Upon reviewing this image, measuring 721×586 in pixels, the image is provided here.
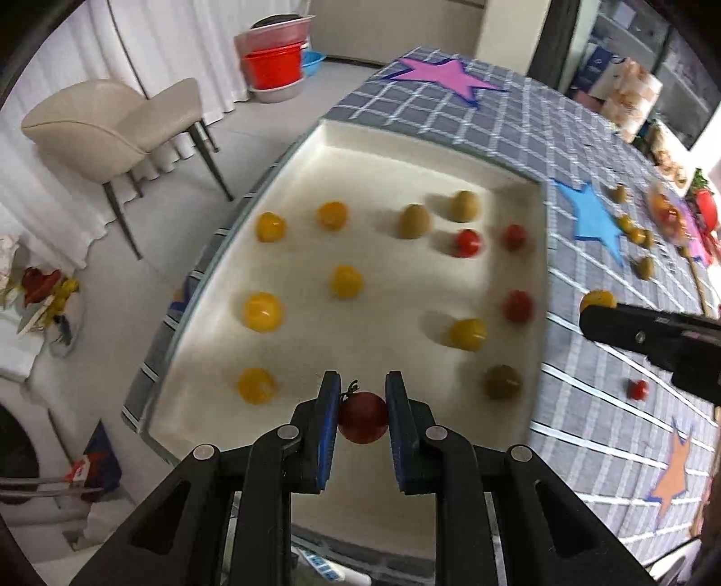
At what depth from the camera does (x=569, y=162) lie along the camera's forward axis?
0.259 meters

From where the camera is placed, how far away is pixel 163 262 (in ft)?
2.721

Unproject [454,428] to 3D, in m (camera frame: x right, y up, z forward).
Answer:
(0.056, -0.075, 0.154)

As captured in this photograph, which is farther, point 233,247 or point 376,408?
point 233,247

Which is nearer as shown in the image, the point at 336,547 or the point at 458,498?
the point at 458,498

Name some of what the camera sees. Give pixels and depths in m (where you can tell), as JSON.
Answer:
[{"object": "lone small red tomato", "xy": [637, 389]}, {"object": "shallow cream-white rectangular tray", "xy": [405, 158], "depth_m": 0.229}, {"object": "green stem", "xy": [352, 387]}]

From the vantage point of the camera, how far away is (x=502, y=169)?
201 millimetres

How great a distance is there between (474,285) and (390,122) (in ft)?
0.697

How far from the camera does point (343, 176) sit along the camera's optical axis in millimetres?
224

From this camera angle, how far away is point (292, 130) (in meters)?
1.075

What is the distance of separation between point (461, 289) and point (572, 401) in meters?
0.127

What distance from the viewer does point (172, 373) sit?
0.137 meters

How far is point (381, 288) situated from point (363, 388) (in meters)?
0.066

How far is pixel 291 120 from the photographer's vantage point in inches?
43.71

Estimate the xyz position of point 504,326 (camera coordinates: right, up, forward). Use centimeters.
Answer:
(9.9, -1.3, 17.7)

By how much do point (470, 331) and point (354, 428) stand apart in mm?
90

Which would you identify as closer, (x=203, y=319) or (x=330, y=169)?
(x=203, y=319)

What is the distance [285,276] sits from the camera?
0.187m
